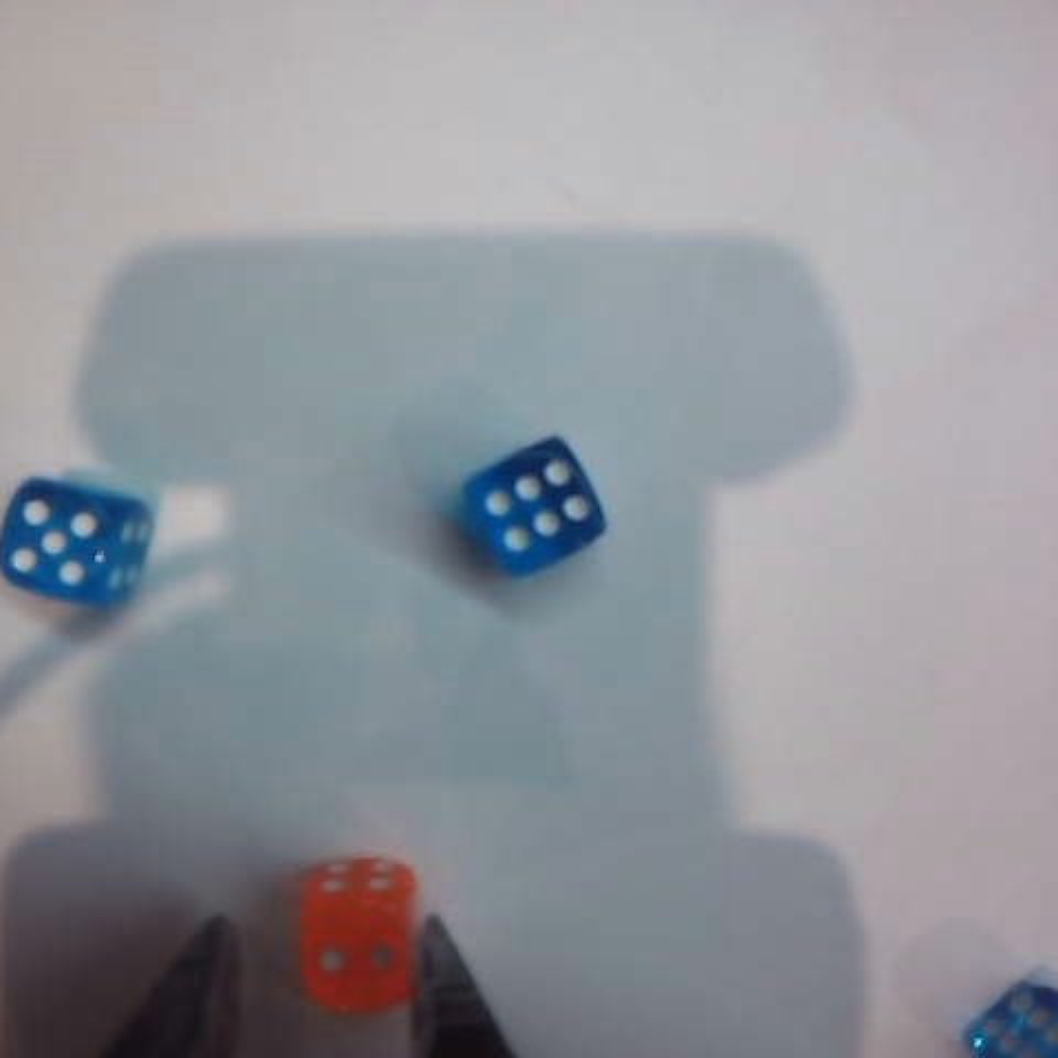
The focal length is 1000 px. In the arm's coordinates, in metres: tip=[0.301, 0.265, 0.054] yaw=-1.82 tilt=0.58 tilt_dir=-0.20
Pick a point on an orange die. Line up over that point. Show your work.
Orange die: pixel (358, 902)
Going straight down, the gripper lands at: (333, 891)
Offset right in the image ≈ 0.003 m
Offset up in the image ≈ 0.000 m
Image right, in the arm's axes = (cos(yaw), sin(yaw)) = (cos(-1.82), sin(-1.82)) = (-0.247, -0.969)
Image up, in the arm's axes = (-sin(yaw), cos(yaw)) = (0.969, -0.247)
Move = offset right × image right + offset up × image up = 0.003 × (-0.247, -0.969) + 0.000 × (0.969, -0.247) = (-0.001, -0.003) m
New position = tip + move = (0.301, 0.265) + (-0.001, -0.003) = (0.300, 0.262) m
Distance to move = √((-0.001)² + (-0.003)²) = 0.003 m
Lined up to begin with (within 0.02 m)? 0.003 < 0.02, so yes
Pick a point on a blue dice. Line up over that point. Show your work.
Blue dice: pixel (530, 508)
Going straight down, the gripper lands at: (333, 891)
Offset right in the image ≈ 0.020 m
Offset up in the image ≈ 0.040 m
Image right, in the arm's axes = (cos(yaw), sin(yaw)) = (cos(-1.82), sin(-1.82)) = (-0.247, -0.969)
Image up, in the arm's axes = (-sin(yaw), cos(yaw)) = (0.969, -0.247)
Move = offset right × image right + offset up × image up = 0.020 × (-0.247, -0.969) + 0.040 × (0.969, -0.247) = (0.034, -0.029) m
New position = tip + move = (0.301, 0.265) + (0.034, -0.029) = (0.335, 0.236) m
Distance to move = √(0.034² + (-0.029)²) = 0.045 m
Lined up to begin with (within 0.02 m)? 0.045 ≥ 0.02, so no
